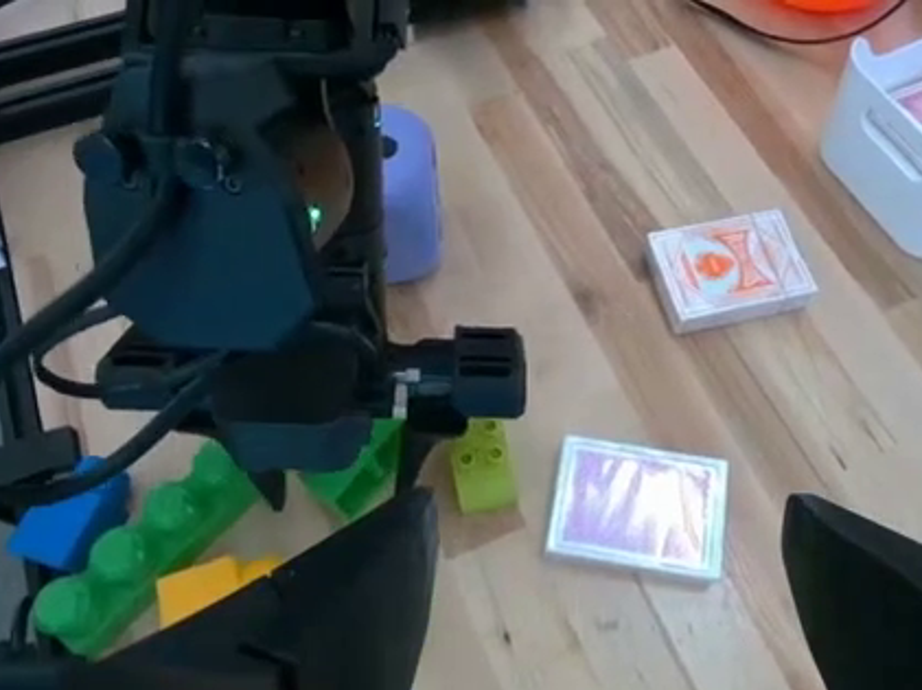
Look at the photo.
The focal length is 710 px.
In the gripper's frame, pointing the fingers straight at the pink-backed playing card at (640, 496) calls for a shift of 40 mm right and 128 mm down.
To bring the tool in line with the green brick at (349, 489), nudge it left.
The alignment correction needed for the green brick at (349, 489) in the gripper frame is 116 mm left and 124 mm down.
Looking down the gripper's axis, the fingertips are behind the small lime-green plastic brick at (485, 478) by 252 mm.
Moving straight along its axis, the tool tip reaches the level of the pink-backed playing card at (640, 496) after 244 mm.
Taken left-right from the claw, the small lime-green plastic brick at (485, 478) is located 44 mm left.
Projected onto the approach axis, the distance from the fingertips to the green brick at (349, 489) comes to 243 mm.
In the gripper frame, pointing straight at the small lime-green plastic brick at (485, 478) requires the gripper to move down.
